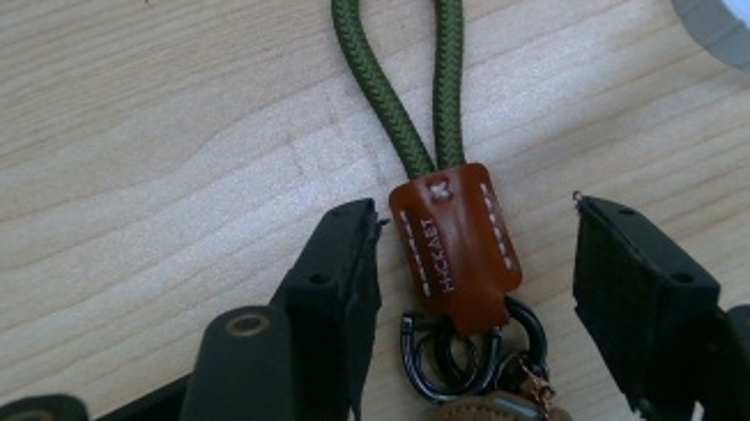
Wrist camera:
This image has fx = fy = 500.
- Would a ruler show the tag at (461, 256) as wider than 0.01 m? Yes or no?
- Yes
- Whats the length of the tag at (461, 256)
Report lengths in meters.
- Around 0.039 m, longest side.
